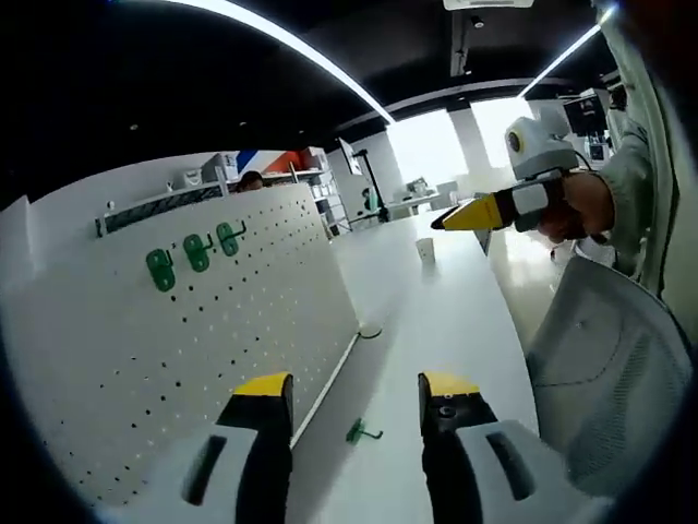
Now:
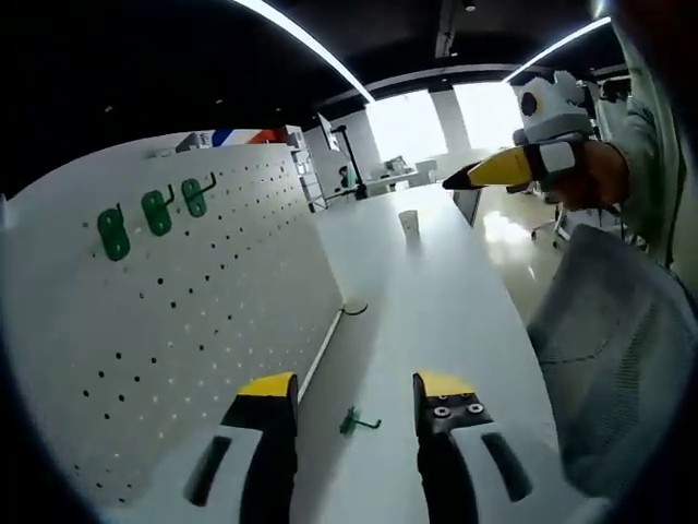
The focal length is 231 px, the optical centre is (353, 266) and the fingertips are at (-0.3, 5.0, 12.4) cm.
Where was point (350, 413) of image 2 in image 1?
[356, 424]
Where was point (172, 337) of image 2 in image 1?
[209, 354]
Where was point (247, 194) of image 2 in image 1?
[272, 234]
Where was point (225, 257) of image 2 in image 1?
[254, 288]
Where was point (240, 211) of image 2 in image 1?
[267, 249]
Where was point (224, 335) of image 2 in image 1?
[252, 353]
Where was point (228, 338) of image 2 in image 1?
[255, 356]
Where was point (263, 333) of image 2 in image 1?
[285, 352]
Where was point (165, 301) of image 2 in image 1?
[203, 326]
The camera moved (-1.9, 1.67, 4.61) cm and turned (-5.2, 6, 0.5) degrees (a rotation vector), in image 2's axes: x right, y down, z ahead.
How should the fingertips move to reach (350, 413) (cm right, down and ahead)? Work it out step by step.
Match in image 1: (356, 424)
Lens distortion: too large to triangulate
Estimated depth: about 25.3 cm
Right of the camera: about -0.4 cm
Down from the camera: about 18.9 cm
Offset = (right, down, depth) - fingertips = (-0.4, 18.9, 25.3) - (-0.3, 5.0, 12.4) = (-0.1, 13.9, 12.9) cm
Between the fingers? no
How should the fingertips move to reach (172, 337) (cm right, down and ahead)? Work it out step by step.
Match in image 1: (209, 354)
Lens distortion: too large to triangulate
Estimated depth: about 15.4 cm
Right of the camera: about -16.4 cm
Down from the camera: about 6.5 cm
Offset = (right, down, depth) - fingertips = (-16.4, 6.5, 15.4) - (-0.3, 5.0, 12.4) = (-16.1, 1.5, 3.0) cm
Between the fingers? no
